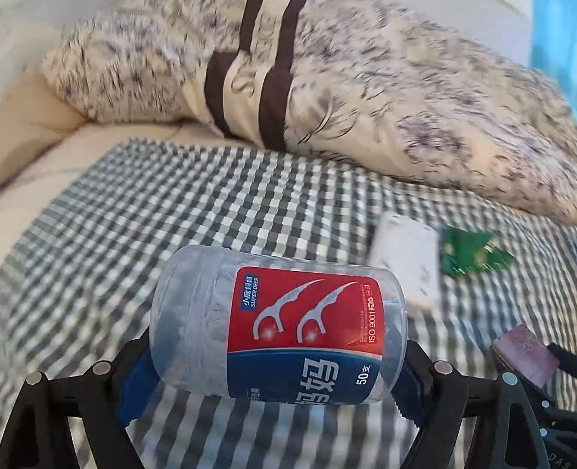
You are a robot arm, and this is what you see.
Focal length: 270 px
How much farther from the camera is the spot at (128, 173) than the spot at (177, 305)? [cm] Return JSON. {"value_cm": 21.4}
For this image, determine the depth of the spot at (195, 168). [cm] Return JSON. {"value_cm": 30.8}
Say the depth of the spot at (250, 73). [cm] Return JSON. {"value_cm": 31.0}
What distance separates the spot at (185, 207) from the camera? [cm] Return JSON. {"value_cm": 25.8}
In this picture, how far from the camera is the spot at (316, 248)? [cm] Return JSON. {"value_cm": 23.6}
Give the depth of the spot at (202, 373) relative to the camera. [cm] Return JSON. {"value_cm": 7.6}
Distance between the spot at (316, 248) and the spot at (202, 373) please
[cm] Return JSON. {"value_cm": 17.2}
